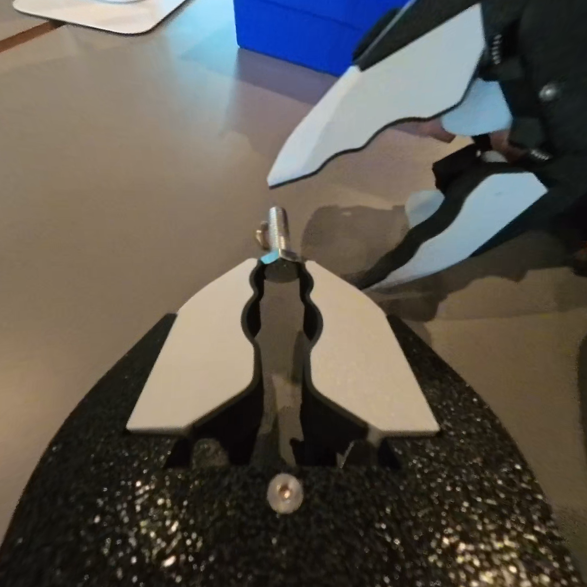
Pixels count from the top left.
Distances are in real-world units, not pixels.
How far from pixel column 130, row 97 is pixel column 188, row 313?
roughly 297 mm
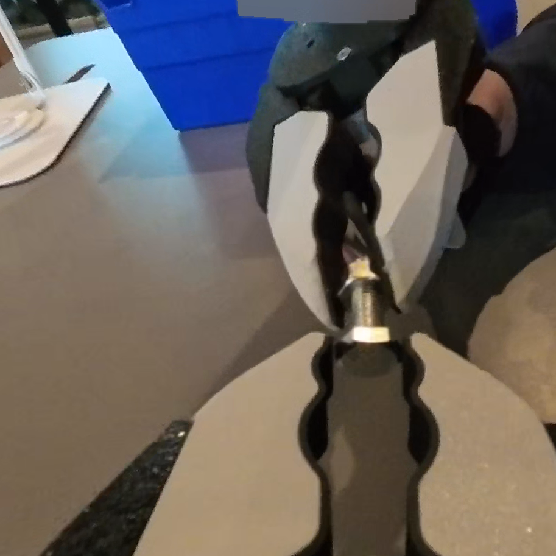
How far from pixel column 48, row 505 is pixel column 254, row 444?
roughly 161 mm
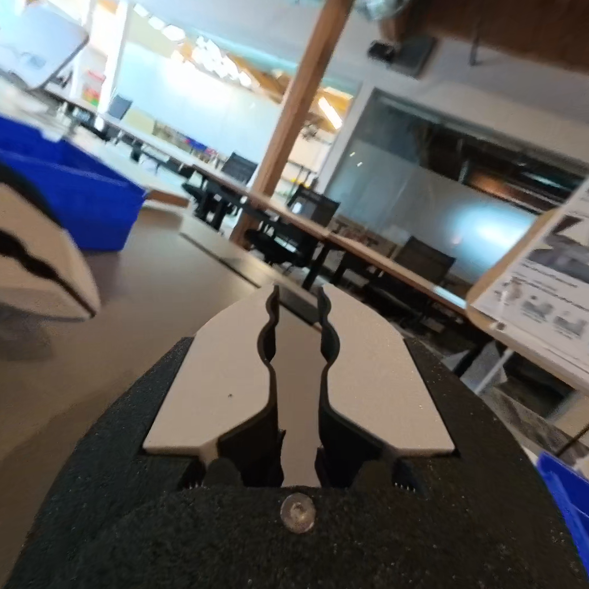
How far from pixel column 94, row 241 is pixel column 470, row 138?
roughly 4200 mm
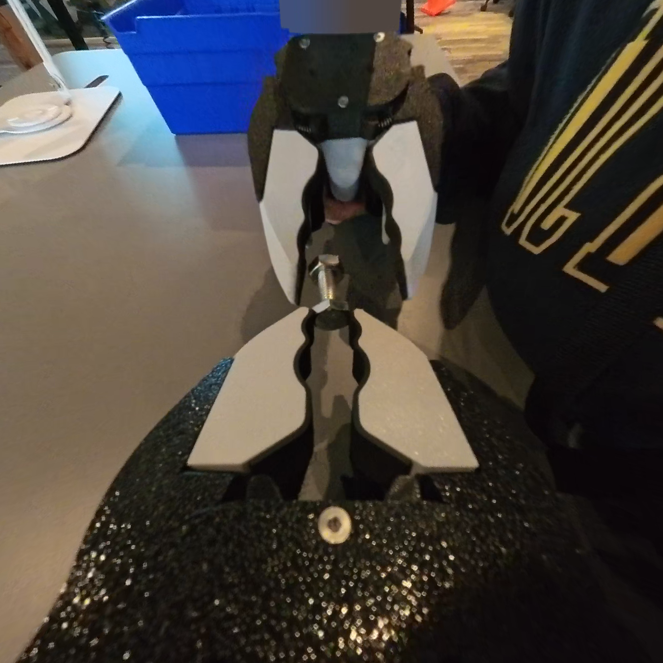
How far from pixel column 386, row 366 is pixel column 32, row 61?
roughly 4001 mm
